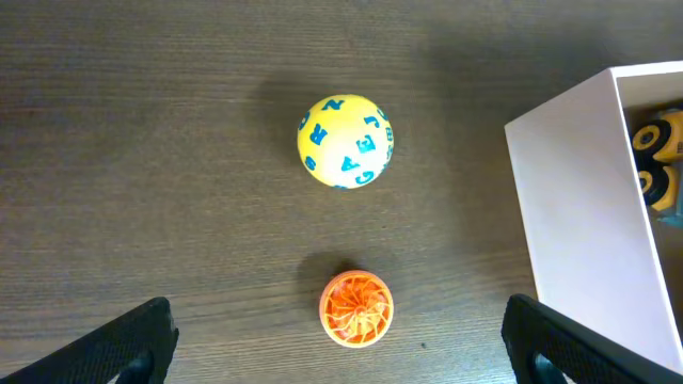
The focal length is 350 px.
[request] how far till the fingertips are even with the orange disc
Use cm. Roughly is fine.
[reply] 11 cm
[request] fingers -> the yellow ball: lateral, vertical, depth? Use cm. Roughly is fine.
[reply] Right 0 cm, up 1 cm and forward 14 cm
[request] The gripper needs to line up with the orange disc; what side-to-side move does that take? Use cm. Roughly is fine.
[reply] Right 1 cm
